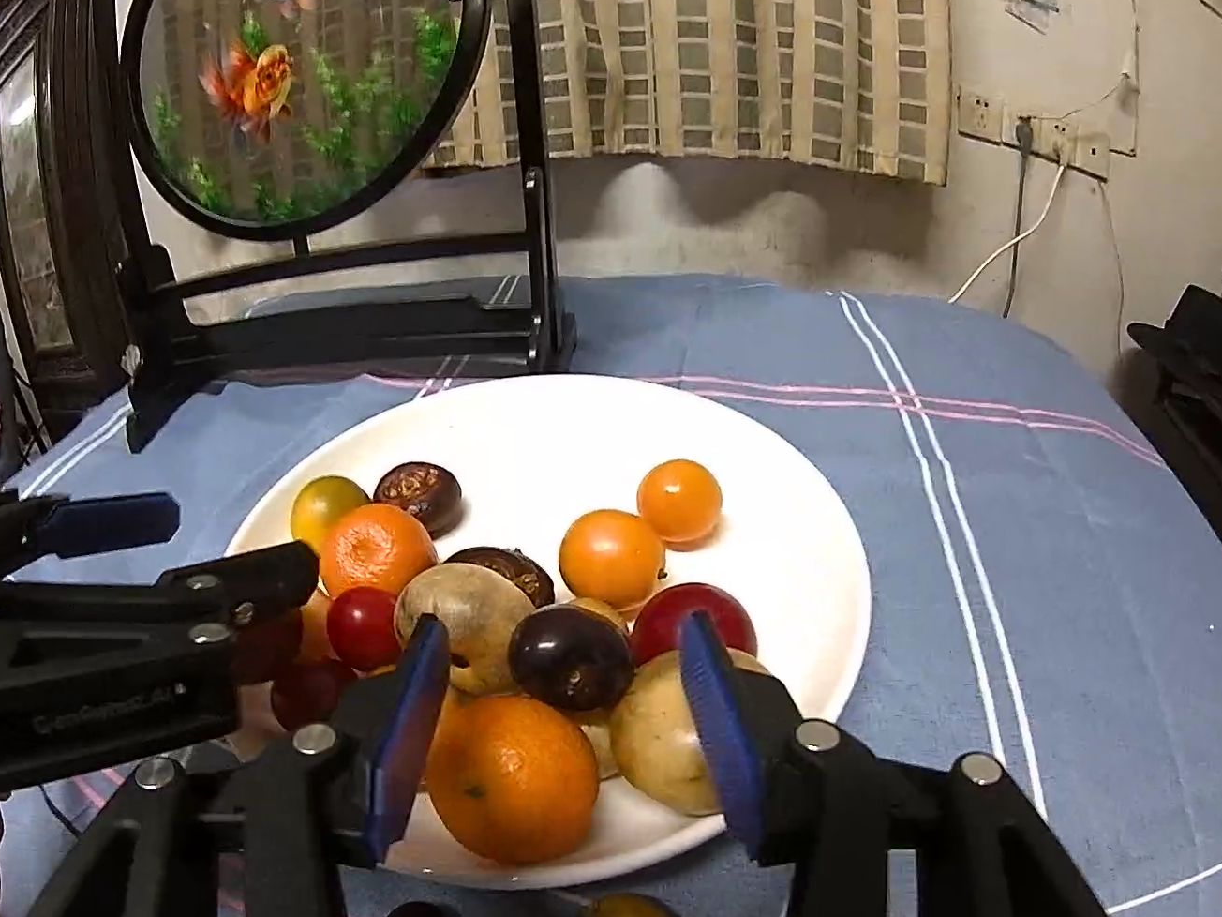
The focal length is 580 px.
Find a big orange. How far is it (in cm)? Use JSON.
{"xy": [512, 779], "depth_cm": 11.8}
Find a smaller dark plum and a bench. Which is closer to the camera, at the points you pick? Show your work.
Smaller dark plum: at (573, 657), depth ≈ 13.6 cm
Bench: at (1046, 582), depth ≈ 18.5 cm
Depths: 13.6 < 18.5
Closer: smaller dark plum
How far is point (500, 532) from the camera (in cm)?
25.8
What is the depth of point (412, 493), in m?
0.250
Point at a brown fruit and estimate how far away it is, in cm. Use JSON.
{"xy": [469, 615], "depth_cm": 15.0}
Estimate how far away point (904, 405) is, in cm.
29.6
